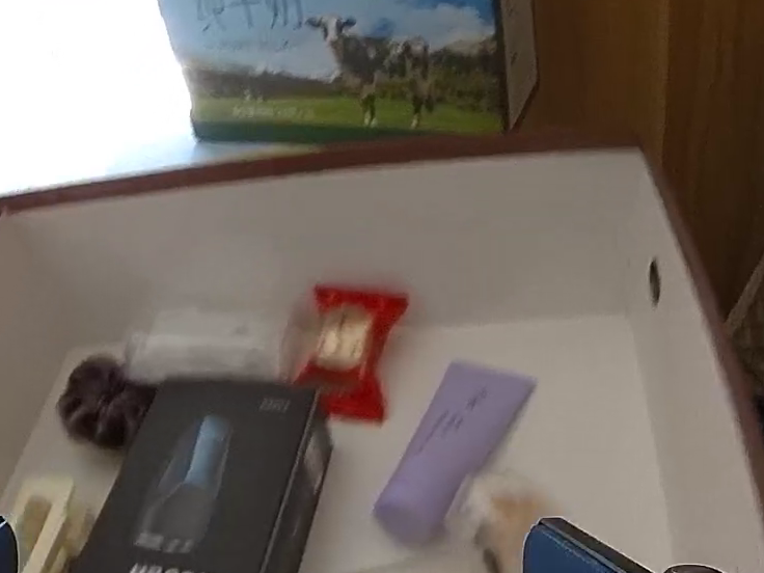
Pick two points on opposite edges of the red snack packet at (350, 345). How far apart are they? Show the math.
Real span ≈ 6.8 cm
Edge pixels: (335, 417), (362, 290)
Span in the image = √((362 − 335)² + (417 − 290)²) = 130 px
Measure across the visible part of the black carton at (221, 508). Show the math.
Real span ≈ 8.5 cm
Edge pixels: (116, 479), (307, 533)
Span in the image = √((307 − 116)² + (533 − 479)²) = 198 px
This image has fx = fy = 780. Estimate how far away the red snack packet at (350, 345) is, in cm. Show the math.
Depth = focal length × real span / span in the image = 780 × 6.8 / 130 = 40.8 cm
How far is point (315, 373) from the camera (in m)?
0.387
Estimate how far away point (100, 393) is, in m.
0.390
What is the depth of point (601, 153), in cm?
32.5
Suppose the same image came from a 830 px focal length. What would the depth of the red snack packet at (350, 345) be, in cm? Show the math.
Depth = focal length × real span / span in the image = 830 × 6.8 / 130 = 43.4 cm
